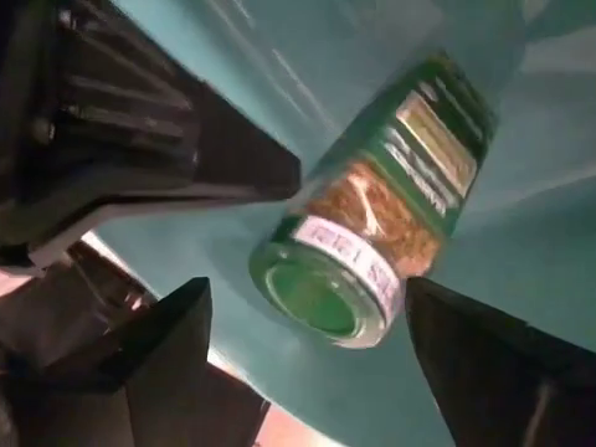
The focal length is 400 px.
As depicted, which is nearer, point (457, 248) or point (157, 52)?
point (157, 52)

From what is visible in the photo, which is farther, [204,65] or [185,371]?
[204,65]

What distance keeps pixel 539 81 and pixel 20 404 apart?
0.192 metres

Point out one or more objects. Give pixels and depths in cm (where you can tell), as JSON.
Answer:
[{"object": "green-lidded jar", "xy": [374, 236], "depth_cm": 10.2}, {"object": "teal bin", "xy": [565, 286]}]

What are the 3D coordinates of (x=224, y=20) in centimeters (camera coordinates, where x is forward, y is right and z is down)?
(19.5, -3.6, -9.9)

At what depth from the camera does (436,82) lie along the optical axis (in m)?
0.136

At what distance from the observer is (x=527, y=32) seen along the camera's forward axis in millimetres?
157

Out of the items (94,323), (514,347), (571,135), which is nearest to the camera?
(514,347)

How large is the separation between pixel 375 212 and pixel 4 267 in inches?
4.82

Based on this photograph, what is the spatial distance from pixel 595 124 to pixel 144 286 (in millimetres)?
329

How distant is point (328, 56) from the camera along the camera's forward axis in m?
0.188

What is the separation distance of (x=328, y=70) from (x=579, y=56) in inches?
3.87

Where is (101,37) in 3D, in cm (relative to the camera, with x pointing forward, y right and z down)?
(8.8, -4.4, -4.2)

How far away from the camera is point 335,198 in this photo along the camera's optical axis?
10.3cm

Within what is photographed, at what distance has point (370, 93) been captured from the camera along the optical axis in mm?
191

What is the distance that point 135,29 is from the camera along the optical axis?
0.297 ft

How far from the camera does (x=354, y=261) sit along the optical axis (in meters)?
0.096

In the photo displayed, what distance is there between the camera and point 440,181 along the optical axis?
0.122 meters
